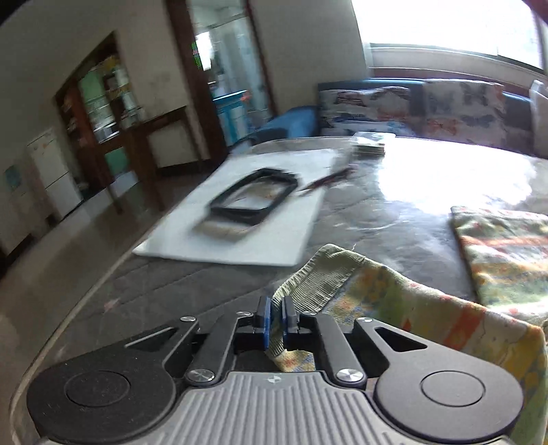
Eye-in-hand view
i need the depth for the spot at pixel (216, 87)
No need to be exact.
Close to 321 cm.
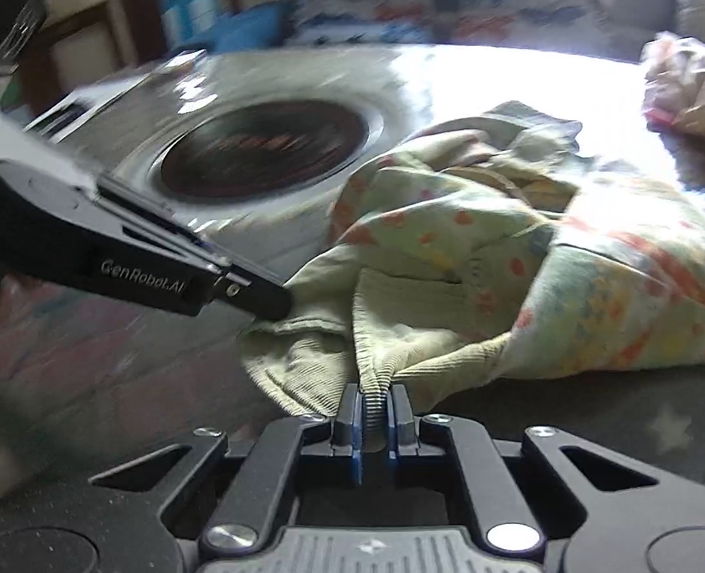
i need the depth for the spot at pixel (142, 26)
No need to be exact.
Close to 245 cm.
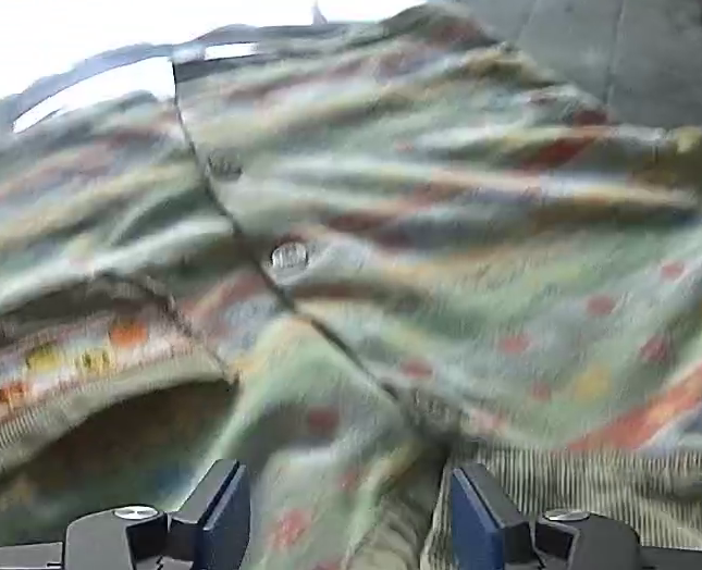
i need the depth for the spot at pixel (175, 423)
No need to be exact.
Close to 22 cm.
